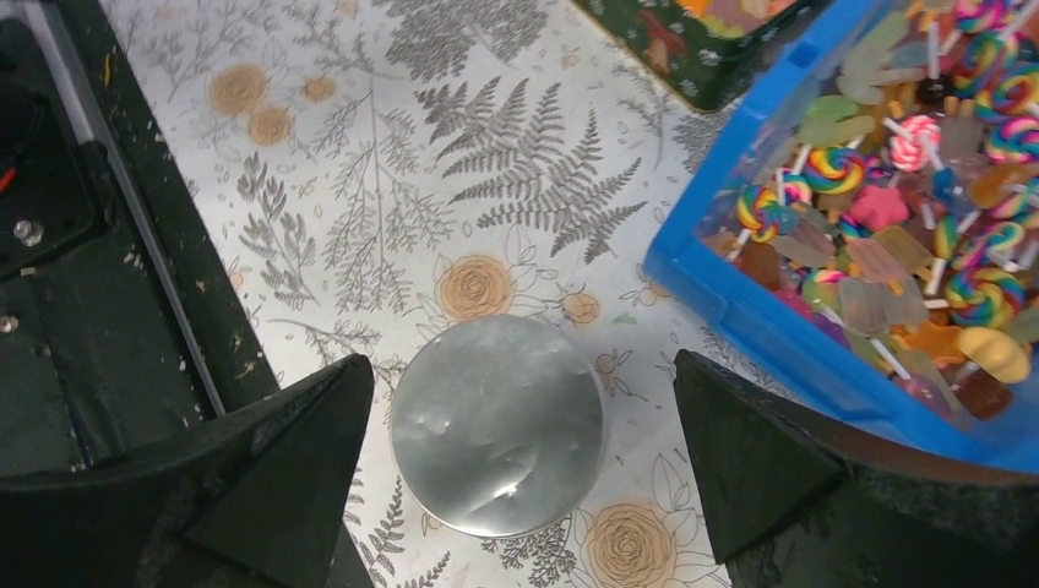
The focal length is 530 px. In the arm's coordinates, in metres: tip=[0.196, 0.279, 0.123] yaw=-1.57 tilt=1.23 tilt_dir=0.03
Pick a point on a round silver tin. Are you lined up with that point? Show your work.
Round silver tin: pixel (495, 415)
Going straight down, the gripper lands at: (536, 396)
Offset right in the image ≈ -0.016 m
Offset up in the image ≈ -0.007 m
Image right, in the arm's axes = (cos(yaw), sin(yaw)) = (cos(-1.57), sin(-1.57)) = (0.001, -1.000)
Image up, in the arm's axes = (-sin(yaw), cos(yaw)) = (1.000, 0.001)
Move = offset right · image right + offset up · image up = -0.016 · (0.001, -1.000) + (-0.007) · (1.000, 0.001) = (-0.007, 0.016) m
Target = tip + move = (0.196, 0.279) + (-0.007, 0.016) = (0.189, 0.295) m
Length of the move = √((-0.007)² + 0.016²) = 0.017 m
Lined up (within 0.02 m)? 0.017 < 0.02, so yes
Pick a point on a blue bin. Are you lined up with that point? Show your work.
Blue bin: pixel (823, 374)
Going straight down, the gripper lands at: (536, 396)
Offset right in the image ≈ 0.112 m
Offset up in the image ≈ 0.010 m
Image right, in the arm's axes = (cos(yaw), sin(yaw)) = (cos(-1.57), sin(-1.57)) = (0.001, -1.000)
Image up, in the arm's axes = (-sin(yaw), cos(yaw)) = (1.000, 0.001)
Move = offset right · image right + offset up · image up = 0.112 · (0.001, -1.000) + 0.010 · (1.000, 0.001) = (0.010, -0.112) m
Target = tip + move = (0.196, 0.279) + (0.010, -0.112) = (0.206, 0.167) m
Length of the move = √(0.010² + (-0.112)²) = 0.112 m
Lined up (within 0.02 m)? 0.112 ≥ 0.02, so no
